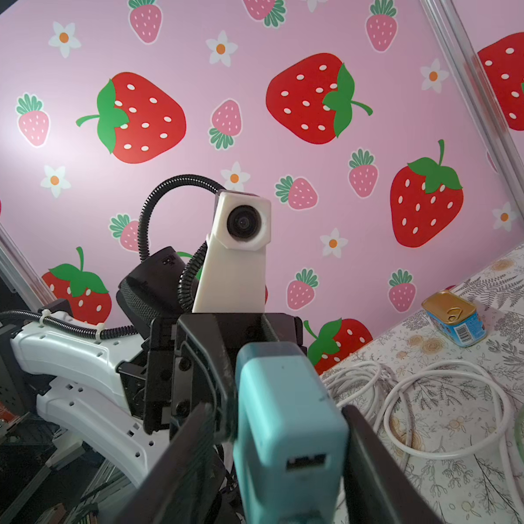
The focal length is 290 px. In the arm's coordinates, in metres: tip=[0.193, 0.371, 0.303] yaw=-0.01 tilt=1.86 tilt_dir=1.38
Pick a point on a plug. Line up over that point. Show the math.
Plug: at (288, 417)
Going straight down, the gripper lands at: (272, 423)
Error right in the picture ≈ 0.009 m
Error up in the picture ≈ -0.013 m (measured parallel to the ground, though from here the point appears above the landing spot)
Picture right, in the arm's axes = (cos(yaw), sin(yaw)) = (cos(-0.01), sin(-0.01)) = (1.000, -0.010)
Picture up, in the arm's axes = (-sin(yaw), cos(yaw)) = (0.010, 1.000)
Move = error right * picture right + error up * picture up = 0.009 * (1.000, -0.010) + (-0.013) * (0.010, 1.000) = (0.009, -0.013) m
Target = tip + move = (0.193, 0.371) + (0.009, -0.013) = (0.202, 0.358) m
Length of the move = sqrt(0.009^2 + (-0.013)^2) = 0.016 m
Lined up to begin with (within 0.02 m)? 0.016 < 0.02, so yes
